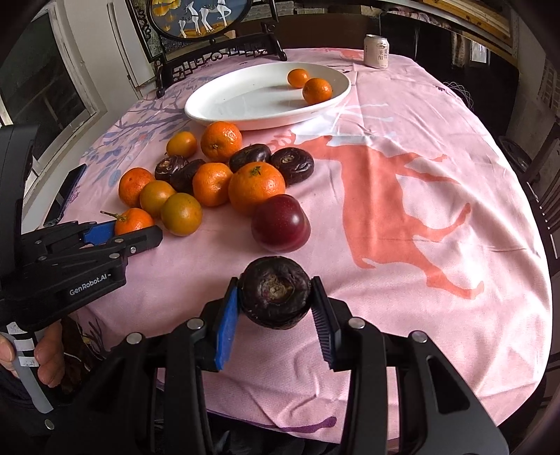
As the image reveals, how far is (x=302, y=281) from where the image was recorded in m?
0.107

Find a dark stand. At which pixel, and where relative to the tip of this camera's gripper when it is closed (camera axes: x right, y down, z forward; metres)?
(217, 49), offset (-0.178, -0.570, 0.329)

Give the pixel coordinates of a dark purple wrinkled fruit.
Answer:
[275, 292]

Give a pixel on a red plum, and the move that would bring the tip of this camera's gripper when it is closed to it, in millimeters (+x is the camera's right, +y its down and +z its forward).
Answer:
[280, 224], offset (1, -39, 2)

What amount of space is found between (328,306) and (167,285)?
4.95 inches

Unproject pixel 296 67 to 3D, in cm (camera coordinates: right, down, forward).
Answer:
(3.7, -31.1, 33.1)

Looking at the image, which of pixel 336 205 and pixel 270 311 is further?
pixel 336 205

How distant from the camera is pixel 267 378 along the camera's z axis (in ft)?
0.333

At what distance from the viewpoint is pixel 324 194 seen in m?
0.180

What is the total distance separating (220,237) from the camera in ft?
0.563

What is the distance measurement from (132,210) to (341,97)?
10.26 inches

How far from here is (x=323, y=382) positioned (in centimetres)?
9.7

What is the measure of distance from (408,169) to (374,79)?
10.76 inches

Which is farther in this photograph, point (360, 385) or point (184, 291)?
point (184, 291)

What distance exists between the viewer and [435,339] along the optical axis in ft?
0.316

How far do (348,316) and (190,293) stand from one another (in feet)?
0.369

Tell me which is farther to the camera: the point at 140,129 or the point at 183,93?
the point at 183,93

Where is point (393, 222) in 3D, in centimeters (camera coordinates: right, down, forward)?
(9.3, -0.5, 15.4)

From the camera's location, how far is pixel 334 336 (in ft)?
0.228

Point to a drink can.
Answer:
(376, 51)

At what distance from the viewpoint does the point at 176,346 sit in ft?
0.198
